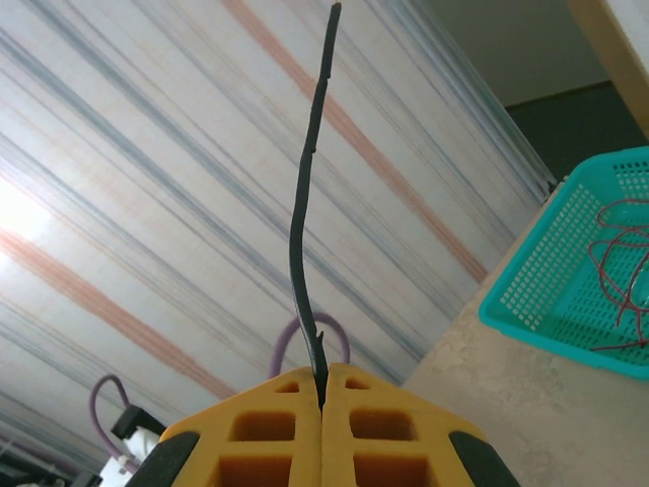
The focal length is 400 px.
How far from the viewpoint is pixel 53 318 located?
0.647 m

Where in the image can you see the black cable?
[303,213]

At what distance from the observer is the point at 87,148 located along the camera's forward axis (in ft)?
2.069

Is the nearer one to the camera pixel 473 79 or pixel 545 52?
pixel 473 79

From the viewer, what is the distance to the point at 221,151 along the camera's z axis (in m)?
0.695

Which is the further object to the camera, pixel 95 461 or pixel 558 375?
pixel 95 461

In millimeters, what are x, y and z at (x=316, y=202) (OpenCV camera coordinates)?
(-10, -73, 759)

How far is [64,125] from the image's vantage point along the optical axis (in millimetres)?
616

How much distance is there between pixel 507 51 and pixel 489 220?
233.5 cm

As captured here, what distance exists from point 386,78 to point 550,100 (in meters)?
2.575

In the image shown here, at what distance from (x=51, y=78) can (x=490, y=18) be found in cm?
270.9

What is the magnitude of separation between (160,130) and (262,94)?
7.22 inches

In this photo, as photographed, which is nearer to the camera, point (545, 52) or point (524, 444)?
point (524, 444)

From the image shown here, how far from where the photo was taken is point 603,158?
0.643m

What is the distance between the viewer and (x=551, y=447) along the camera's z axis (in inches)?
20.06

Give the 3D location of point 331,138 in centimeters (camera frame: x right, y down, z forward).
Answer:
(1.7, -19.3, 75.2)

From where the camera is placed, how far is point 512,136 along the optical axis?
840 mm

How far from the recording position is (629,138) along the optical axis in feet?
6.419
